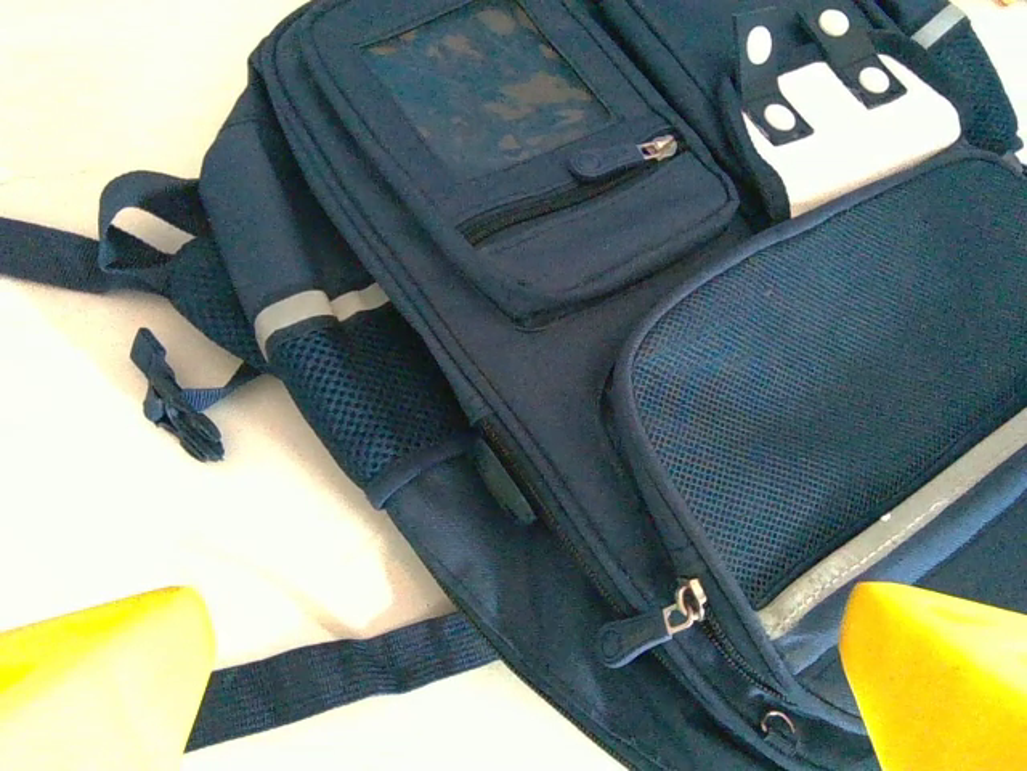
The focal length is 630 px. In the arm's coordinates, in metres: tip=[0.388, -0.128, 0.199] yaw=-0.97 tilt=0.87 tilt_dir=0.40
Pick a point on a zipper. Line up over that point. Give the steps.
Zipper: pixel (600, 169)
Where the gripper would land: (428, 629)
Error right in the image ≈ 0.052 m
Error up in the image ≈ 0.167 m
Image right, in the arm's axes = (cos(yaw), sin(yaw)) = (cos(-0.97), sin(-0.97)) = (0.565, -0.825)
Image up, in the arm's axes = (-sin(yaw), cos(yaw)) = (0.825, 0.565)
Move = error right × image right + error up × image up = 0.052 × (0.565, -0.825) + 0.167 × (0.825, 0.565) = (0.167, 0.051) m
Goal = tip + move = (0.388, -0.128) + (0.167, 0.051) = (0.555, -0.077) m
Length of the move = √(0.167² + 0.051²) = 0.175 m
Already lined up (within 0.02 m)? 0.175 ≥ 0.02, so no
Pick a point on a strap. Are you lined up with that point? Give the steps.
Strap: pixel (283, 689)
Where the gripper would land: (428, 629)
Error right in the image ≈ -0.053 m
Error up in the image ≈ -0.021 m
Image right, in the arm's axes = (cos(yaw), sin(yaw)) = (cos(-0.97), sin(-0.97)) = (0.565, -0.825)
Image up, in the arm's axes = (-sin(yaw), cos(yaw)) = (0.825, 0.565)
Move = error right × image right + error up × image up = -0.053 × (0.565, -0.825) + (-0.021) × (0.825, 0.565) = (-0.047, 0.032) m
Goal = tip + move = (0.388, -0.128) + (-0.047, 0.032) = (0.341, -0.096) m
Length of the move = √((-0.047)² + 0.032²) = 0.057 m
Lined up (within 0.02 m)? 0.057 ≥ 0.02, so no
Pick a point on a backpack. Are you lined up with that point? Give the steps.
Backpack: pixel (636, 289)
Where the gripper would land: (428, 629)
Error right in the image ≈ 0.065 m
Error up in the image ≈ 0.116 m
Image right, in the arm's axes = (cos(yaw), sin(yaw)) = (cos(-0.97), sin(-0.97)) = (0.565, -0.825)
Image up, in the arm's axes = (-sin(yaw), cos(yaw)) = (0.825, 0.565)
Move = error right × image right + error up × image up = 0.065 × (0.565, -0.825) + 0.116 × (0.825, 0.565) = (0.132, 0.012) m
Goal = tip + move = (0.388, -0.128) + (0.132, 0.012) = (0.520, -0.116) m
Length of the move = √(0.132² + 0.012²) = 0.133 m
Lined up (within 0.02 m)? 0.133 ≥ 0.02, so no
